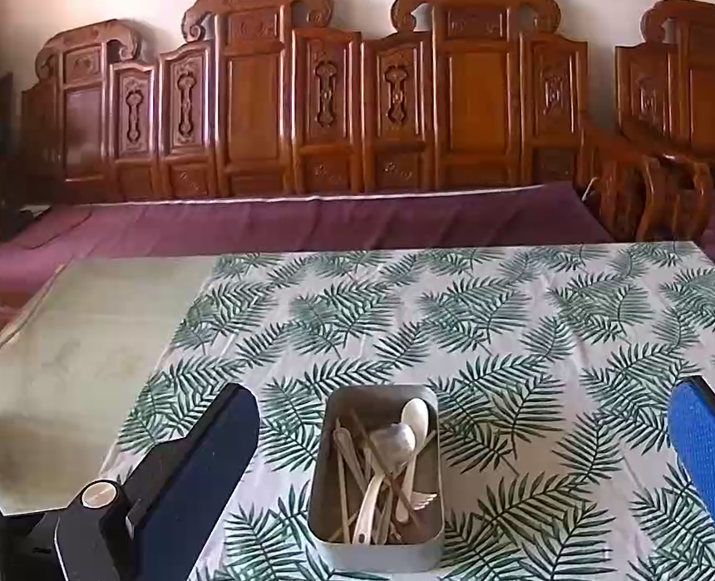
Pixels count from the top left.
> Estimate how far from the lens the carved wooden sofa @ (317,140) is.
The distance from the camera to the carved wooden sofa @ (317,140) is 1.54 m.
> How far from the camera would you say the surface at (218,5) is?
The z-distance from the camera to the surface at (218,5) is 1.43 m.
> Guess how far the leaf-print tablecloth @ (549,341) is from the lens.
The camera sees the leaf-print tablecloth @ (549,341) at a depth of 0.69 m.
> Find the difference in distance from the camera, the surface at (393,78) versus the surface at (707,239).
The surface at (393,78) sits deeper in the scene than the surface at (707,239), by 0.41 m.
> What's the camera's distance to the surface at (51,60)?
The estimated depth of the surface at (51,60) from the camera is 1.57 m.
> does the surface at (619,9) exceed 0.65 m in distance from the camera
Yes.
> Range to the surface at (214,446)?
The distance between the lens and the surface at (214,446) is 0.10 m.
